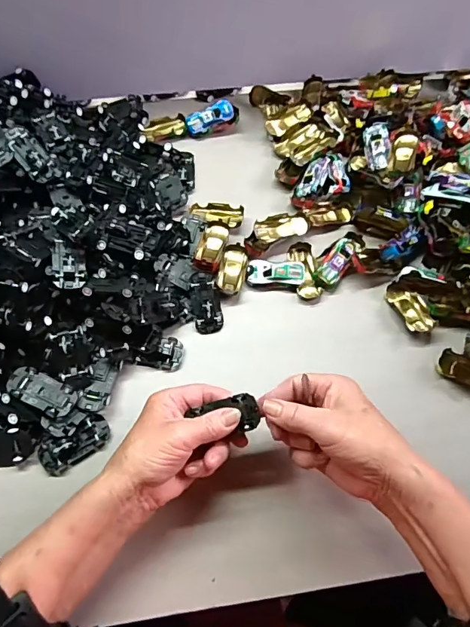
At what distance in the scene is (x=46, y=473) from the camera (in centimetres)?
38.6

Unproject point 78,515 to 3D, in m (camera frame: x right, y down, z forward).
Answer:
(-0.112, 0.145, 0.307)

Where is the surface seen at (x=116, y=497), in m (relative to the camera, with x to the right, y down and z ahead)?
(-0.087, 0.134, 0.313)

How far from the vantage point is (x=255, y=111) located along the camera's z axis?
0.606 m

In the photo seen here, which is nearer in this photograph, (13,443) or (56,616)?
(56,616)

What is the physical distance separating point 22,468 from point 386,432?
0.312 meters

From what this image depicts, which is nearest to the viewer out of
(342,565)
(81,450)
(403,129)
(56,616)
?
(56,616)

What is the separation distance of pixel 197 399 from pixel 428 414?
0.219 m

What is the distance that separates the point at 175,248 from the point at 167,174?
0.371 feet

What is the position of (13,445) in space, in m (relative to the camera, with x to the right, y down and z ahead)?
(-0.199, 0.119, 0.382)

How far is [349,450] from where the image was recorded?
31.3 centimetres

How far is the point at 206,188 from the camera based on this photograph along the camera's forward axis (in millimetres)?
538

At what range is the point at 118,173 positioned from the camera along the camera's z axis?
0.508 m

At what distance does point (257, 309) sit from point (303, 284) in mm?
59

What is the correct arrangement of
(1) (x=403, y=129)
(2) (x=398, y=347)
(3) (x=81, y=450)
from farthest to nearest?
(1) (x=403, y=129), (2) (x=398, y=347), (3) (x=81, y=450)

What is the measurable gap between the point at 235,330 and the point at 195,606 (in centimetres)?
24.8

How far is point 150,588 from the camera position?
349 millimetres

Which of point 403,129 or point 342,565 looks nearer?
point 342,565

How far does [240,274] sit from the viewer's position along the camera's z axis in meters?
0.489

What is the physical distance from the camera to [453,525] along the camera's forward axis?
296 millimetres

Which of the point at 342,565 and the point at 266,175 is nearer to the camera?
the point at 342,565

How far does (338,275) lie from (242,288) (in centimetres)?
10.4

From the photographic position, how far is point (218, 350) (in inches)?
17.81
